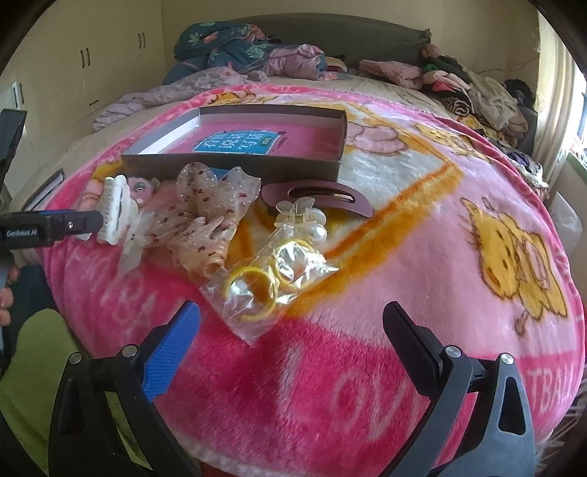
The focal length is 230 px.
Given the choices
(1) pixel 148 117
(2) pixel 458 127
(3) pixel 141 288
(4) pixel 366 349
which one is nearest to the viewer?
(4) pixel 366 349

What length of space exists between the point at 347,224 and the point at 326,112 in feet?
0.854

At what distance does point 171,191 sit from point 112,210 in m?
0.078

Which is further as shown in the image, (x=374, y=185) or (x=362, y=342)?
(x=374, y=185)

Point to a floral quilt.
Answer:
(219,48)

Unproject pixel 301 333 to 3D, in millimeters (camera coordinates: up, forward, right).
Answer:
(-61, 139, 6)

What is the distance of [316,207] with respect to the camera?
7.61 inches

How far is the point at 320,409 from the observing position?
0.359 feet

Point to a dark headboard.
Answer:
(330, 33)

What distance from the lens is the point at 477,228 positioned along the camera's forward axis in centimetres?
19.7

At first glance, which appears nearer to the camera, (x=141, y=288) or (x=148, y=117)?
(x=141, y=288)

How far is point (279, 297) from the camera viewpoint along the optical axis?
0.475 ft

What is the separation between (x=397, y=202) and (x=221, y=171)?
18.4 centimetres

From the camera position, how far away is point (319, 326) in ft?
0.467

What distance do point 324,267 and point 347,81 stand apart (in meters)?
1.323

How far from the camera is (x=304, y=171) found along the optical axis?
206 mm

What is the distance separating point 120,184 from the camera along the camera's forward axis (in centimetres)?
18.5

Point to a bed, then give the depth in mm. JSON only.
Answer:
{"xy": [458, 205], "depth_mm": 222}

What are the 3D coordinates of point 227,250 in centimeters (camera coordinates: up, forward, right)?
(-0.8, 18.1, -5.3)

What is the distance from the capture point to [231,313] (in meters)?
0.134
